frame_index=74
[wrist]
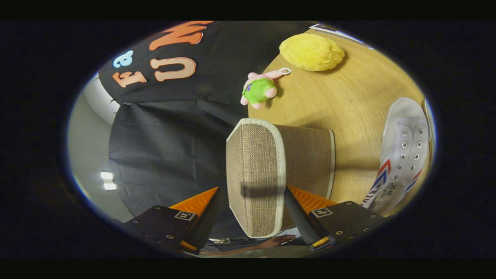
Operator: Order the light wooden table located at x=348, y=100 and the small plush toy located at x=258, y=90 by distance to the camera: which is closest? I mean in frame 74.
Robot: It looks like the light wooden table is nearer.
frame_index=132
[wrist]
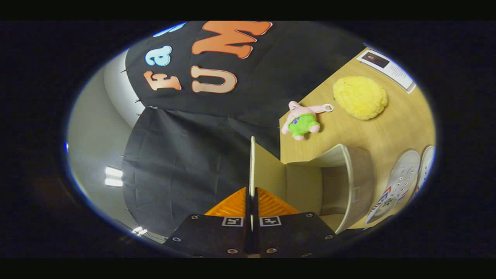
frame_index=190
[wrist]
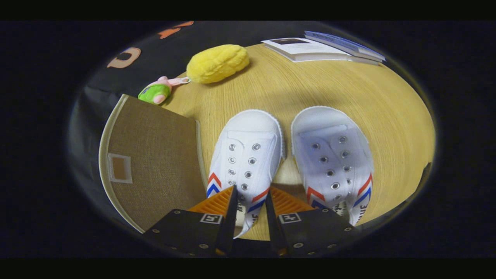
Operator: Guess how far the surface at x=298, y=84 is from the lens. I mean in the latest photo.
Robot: It's roughly 188 mm from the lens.
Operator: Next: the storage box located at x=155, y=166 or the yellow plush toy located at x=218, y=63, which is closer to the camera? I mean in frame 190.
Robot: Pretty sure it's the storage box.
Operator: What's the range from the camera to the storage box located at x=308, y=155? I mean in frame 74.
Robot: Roughly 183 mm from the viewpoint.
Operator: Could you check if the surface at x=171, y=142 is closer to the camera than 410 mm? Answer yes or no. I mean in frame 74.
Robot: no
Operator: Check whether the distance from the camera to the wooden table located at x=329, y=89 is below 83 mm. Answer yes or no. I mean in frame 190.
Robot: no
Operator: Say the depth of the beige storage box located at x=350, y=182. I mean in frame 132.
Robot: The depth is 148 mm.
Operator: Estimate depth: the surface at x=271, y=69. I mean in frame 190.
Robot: I'd estimate 217 mm.
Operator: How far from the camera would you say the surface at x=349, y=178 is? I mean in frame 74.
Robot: Estimated at 181 mm.
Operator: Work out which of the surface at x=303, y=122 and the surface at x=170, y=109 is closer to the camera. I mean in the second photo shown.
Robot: The surface at x=303, y=122.
